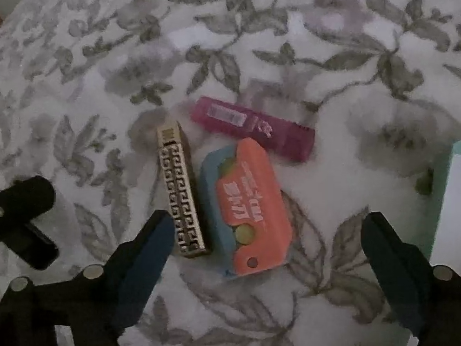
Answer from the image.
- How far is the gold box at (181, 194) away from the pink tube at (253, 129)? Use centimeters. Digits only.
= 5.6
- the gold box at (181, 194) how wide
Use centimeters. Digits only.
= 1.7
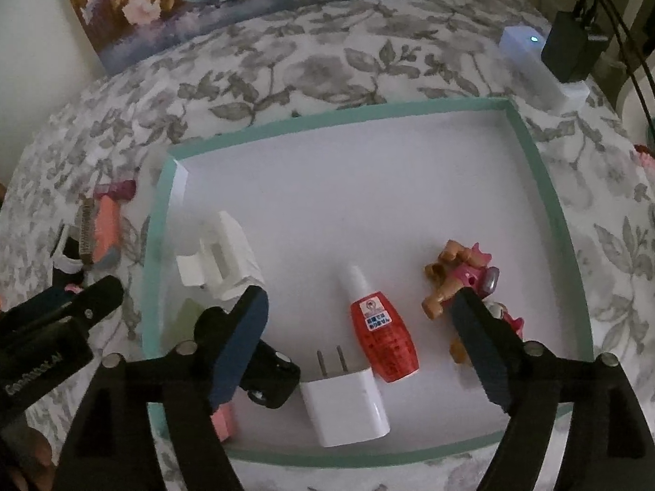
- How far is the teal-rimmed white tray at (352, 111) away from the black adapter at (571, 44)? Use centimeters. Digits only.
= 21.0
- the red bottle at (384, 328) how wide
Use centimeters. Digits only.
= 2.6
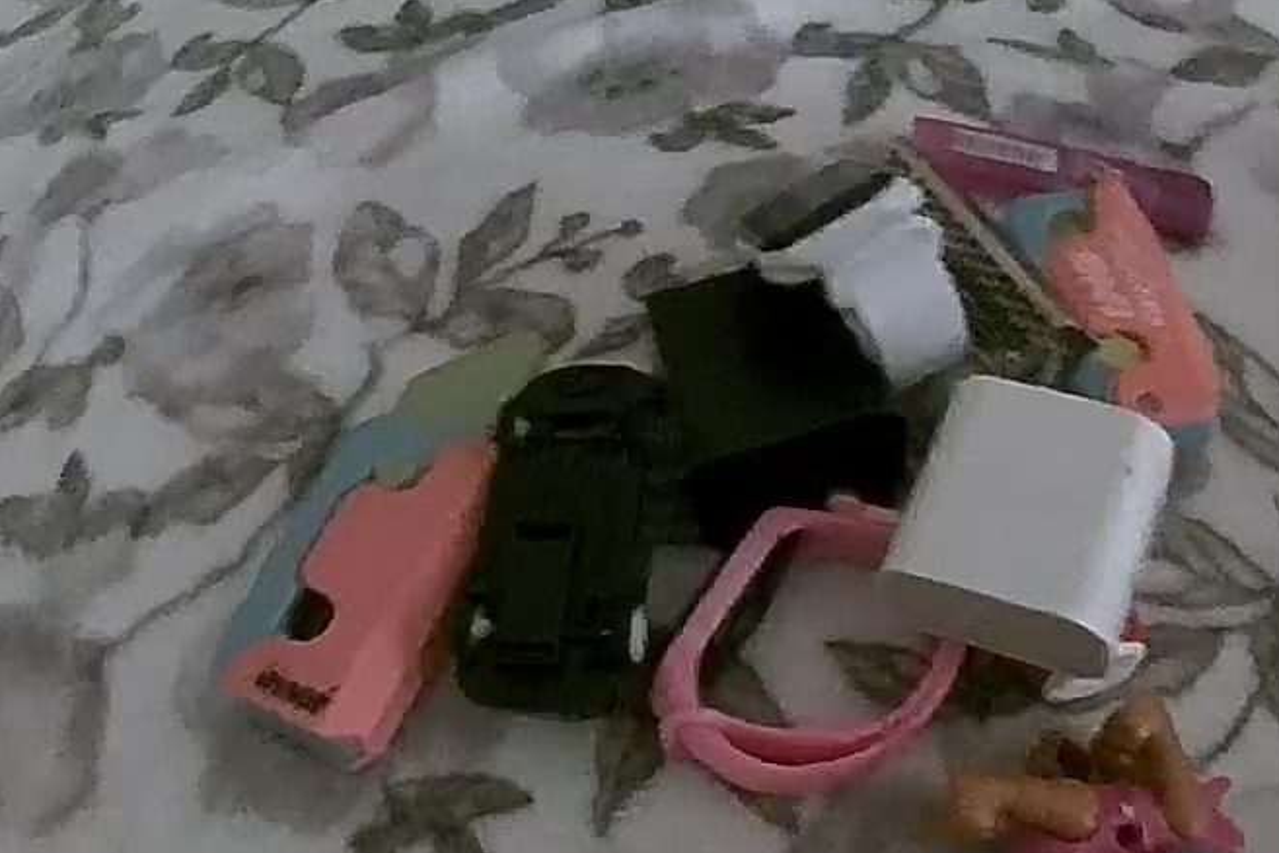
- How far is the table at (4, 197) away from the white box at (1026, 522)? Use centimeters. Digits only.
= 33.5
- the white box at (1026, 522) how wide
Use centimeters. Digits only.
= 4.2
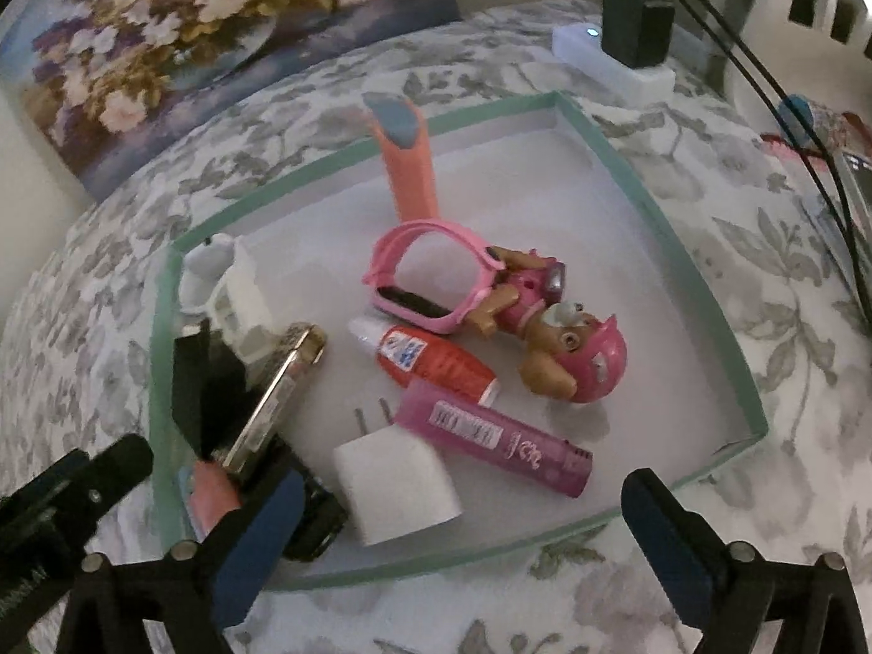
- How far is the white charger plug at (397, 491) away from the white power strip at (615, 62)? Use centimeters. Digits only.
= 32.4
